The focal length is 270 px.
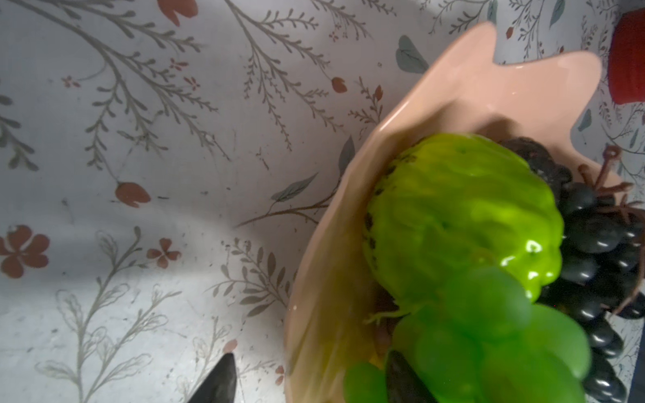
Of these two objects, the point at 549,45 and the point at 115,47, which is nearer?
the point at 115,47

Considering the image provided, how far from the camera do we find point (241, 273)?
0.440 ft

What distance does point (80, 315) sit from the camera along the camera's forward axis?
103 mm

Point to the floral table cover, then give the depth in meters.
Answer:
[87,179], 0.100 meters

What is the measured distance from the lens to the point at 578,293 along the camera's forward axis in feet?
0.512

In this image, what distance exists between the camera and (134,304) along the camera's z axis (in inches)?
4.39

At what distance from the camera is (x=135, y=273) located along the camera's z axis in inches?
4.36

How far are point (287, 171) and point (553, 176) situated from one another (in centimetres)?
13.6

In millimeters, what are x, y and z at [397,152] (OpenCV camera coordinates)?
(31, -19, 119)

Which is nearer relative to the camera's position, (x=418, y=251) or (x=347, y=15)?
(x=418, y=251)

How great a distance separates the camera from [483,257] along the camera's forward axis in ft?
0.303

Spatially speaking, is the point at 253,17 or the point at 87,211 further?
the point at 253,17

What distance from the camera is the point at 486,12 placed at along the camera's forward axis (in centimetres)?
20.6

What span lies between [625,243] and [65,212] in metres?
0.262

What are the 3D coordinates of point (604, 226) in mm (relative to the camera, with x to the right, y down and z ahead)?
(140, 12, 143)

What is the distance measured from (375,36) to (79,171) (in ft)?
0.507

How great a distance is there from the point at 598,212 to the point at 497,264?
0.103 meters

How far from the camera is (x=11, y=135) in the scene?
0.290 feet
